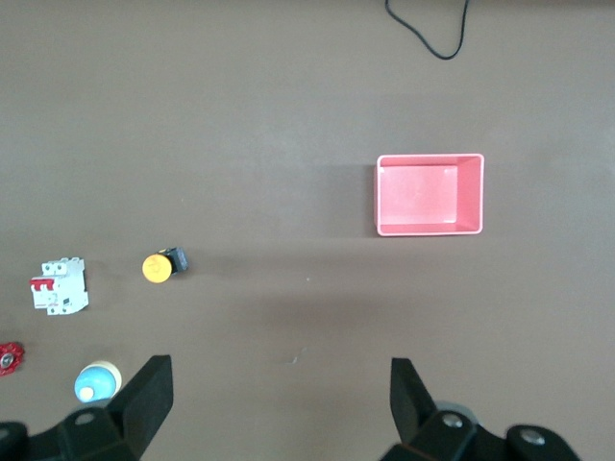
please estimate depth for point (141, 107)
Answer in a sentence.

The picture puts point (141, 107) at a depth of 21.9 in.

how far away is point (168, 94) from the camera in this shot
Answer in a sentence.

In camera coordinates, point (168, 94) has a depth of 21.9 in.

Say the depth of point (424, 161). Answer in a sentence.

Measured from the camera, point (424, 161) is 21.0 in away.

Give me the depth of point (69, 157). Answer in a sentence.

The camera is separated from point (69, 157) by 22.2 in.

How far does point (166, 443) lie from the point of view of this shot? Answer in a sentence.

Point (166, 443) lies at roughly 24.0 in from the camera.

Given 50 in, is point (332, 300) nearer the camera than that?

Yep.

